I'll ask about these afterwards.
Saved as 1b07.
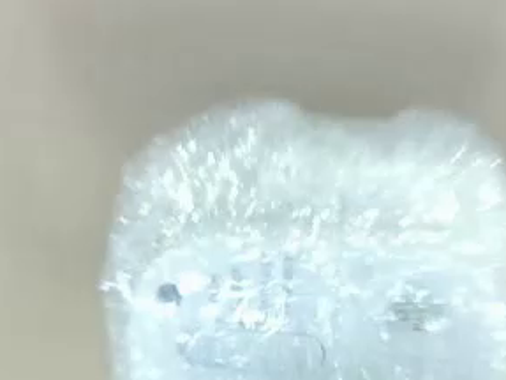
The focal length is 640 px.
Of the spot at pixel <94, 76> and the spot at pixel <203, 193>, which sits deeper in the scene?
The spot at pixel <94, 76>

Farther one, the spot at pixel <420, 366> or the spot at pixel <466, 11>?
The spot at pixel <466, 11>

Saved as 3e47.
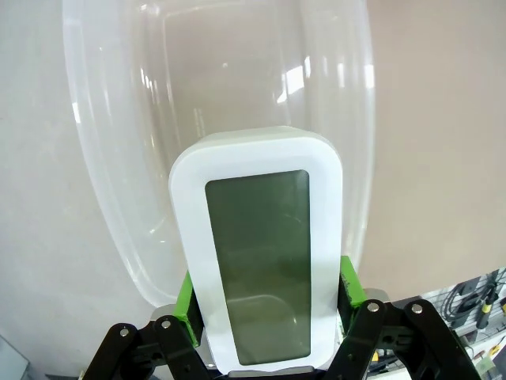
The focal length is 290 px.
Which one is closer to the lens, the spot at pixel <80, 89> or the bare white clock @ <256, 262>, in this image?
The bare white clock @ <256, 262>

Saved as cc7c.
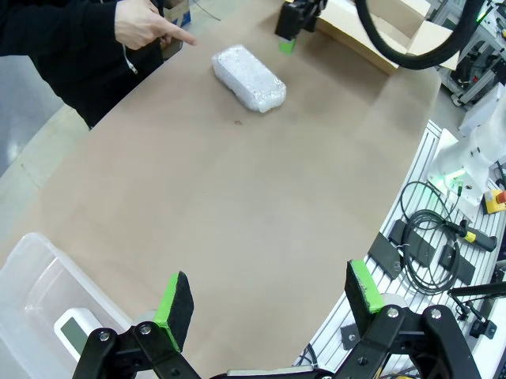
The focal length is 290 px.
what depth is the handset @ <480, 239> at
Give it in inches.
About 26.1 inches

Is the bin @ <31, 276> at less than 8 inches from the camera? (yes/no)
No

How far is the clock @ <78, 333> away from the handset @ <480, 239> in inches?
About 40.3 inches

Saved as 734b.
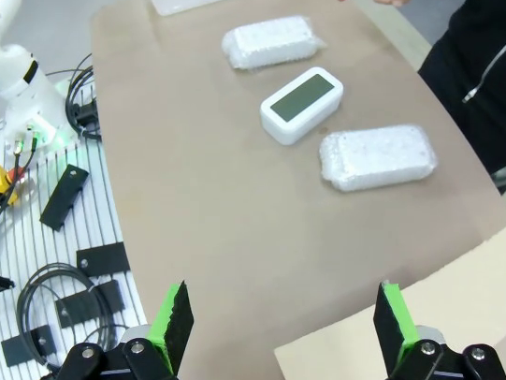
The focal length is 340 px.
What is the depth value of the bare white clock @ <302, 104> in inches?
About 20.1 inches

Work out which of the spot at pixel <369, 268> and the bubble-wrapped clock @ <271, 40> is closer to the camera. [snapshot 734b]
The spot at pixel <369, 268>

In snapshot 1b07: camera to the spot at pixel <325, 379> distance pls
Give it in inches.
About 4.0 inches

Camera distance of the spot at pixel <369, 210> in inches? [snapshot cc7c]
About 21.3 inches

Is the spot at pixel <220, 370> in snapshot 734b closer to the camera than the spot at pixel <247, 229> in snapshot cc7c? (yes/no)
Yes

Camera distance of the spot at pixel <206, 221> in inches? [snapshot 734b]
About 19.4 inches

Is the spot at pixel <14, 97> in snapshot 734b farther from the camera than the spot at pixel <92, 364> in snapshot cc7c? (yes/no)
Yes

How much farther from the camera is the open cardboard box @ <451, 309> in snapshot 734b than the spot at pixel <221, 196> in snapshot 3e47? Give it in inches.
8.0 inches

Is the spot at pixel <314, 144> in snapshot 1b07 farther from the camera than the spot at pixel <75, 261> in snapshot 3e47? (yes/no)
No

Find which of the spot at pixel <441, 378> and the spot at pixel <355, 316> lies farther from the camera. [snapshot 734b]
The spot at pixel <355, 316>

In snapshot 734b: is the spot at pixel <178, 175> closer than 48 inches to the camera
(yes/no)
Yes

